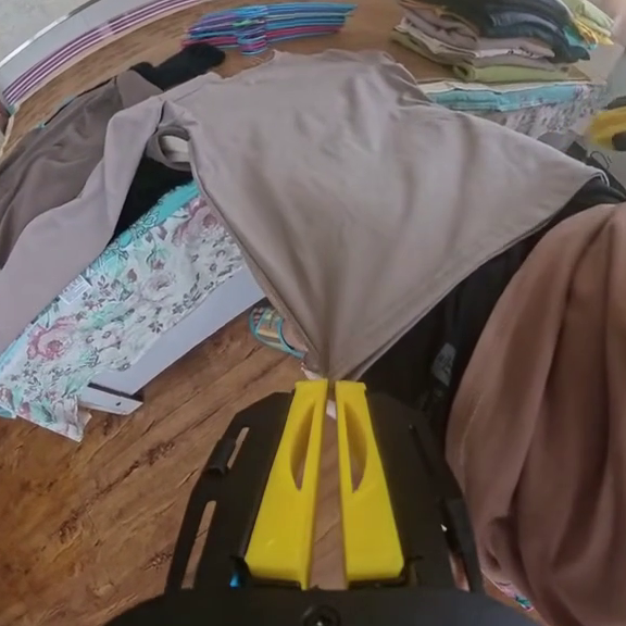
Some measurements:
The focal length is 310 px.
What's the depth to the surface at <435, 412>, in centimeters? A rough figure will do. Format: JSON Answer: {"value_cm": 18}
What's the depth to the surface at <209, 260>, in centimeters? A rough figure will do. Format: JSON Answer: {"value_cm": 58}
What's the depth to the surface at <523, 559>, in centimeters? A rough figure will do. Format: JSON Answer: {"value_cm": 12}
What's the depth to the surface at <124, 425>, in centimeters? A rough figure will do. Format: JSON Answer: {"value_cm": 82}
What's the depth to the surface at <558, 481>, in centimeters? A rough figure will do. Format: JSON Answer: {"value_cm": 11}
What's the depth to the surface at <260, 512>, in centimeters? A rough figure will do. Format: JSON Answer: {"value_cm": 6}
